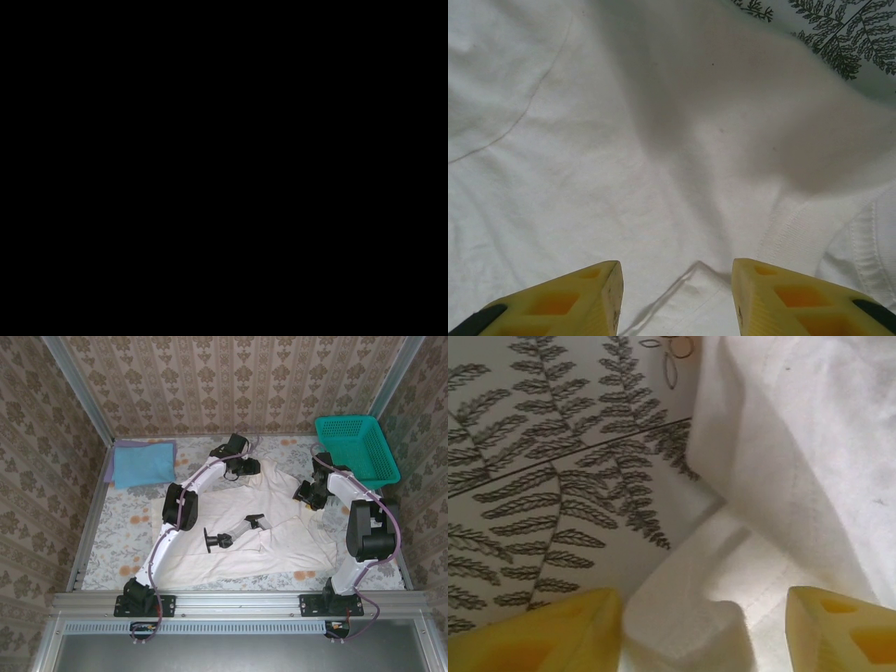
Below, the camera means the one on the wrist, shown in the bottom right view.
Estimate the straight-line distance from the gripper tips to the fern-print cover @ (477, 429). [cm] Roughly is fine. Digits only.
6

